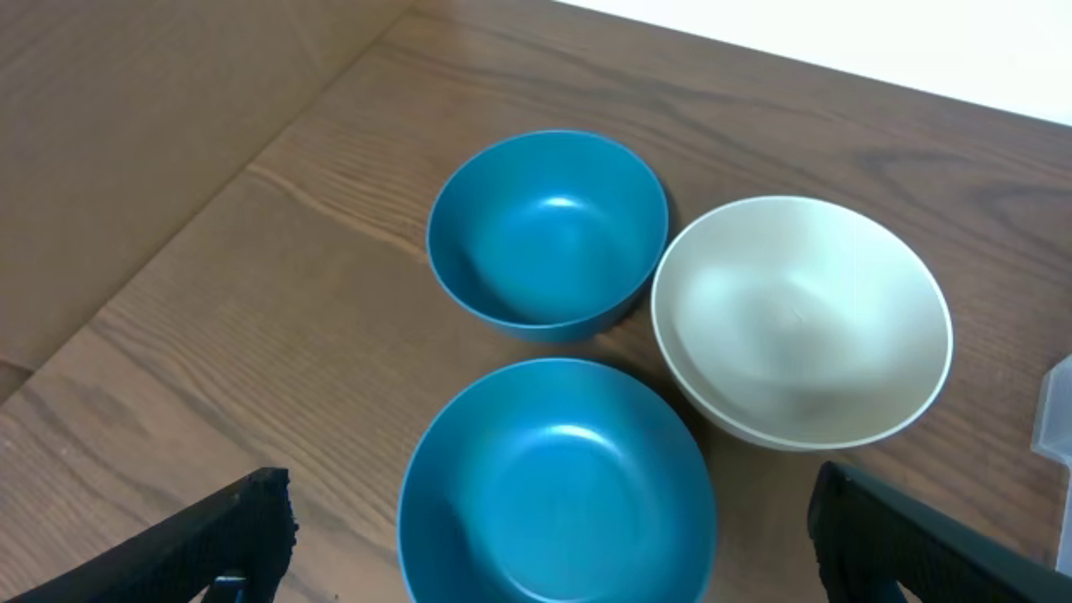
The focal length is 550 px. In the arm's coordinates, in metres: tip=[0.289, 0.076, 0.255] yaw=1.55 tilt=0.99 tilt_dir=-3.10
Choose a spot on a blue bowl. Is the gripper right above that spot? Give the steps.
Blue bowl: pixel (556, 503)
Spot straight below the gripper: (580, 581)
Offset right in the image ≈ -0.013 m
Offset up in the image ≈ 0.044 m
Image right, in the arm's axes = (cos(yaw), sin(yaw)) = (cos(1.55), sin(1.55)) = (0.021, 1.000)
Image up, in the arm's axes = (-sin(yaw), cos(yaw)) = (-1.000, 0.021)
Move = offset right × image right + offset up × image up = -0.013 × (0.021, 1.000) + 0.044 × (-1.000, 0.021) = (-0.044, -0.012) m
New position = tip + move = (0.289, 0.076) + (-0.044, -0.012) = (0.245, 0.064) m
Distance to move = √((-0.044)² + (-0.012)²) = 0.046 m
Lined up (within 0.02 m)? 0.046 ≥ 0.02, so no
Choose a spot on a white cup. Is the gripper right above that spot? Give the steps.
White cup: pixel (801, 320)
Spot straight below the gripper: (580, 581)
Offset right in the image ≈ 0.163 m
Offset up in the image ≈ 0.164 m
Image right, in the arm's axes = (cos(yaw), sin(yaw)) = (cos(1.55), sin(1.55)) = (0.021, 1.000)
Image up, in the arm's axes = (-sin(yaw), cos(yaw)) = (-1.000, 0.021)
Move = offset right × image right + offset up × image up = 0.163 × (0.021, 1.000) + 0.164 × (-1.000, 0.021) = (-0.161, 0.166) m
New position = tip + move = (0.289, 0.076) + (-0.161, 0.166) = (0.128, 0.242) m
Distance to move = √((-0.161)² + 0.166²) = 0.231 m
Lined up (within 0.02 m)? 0.231 ≥ 0.02, so no
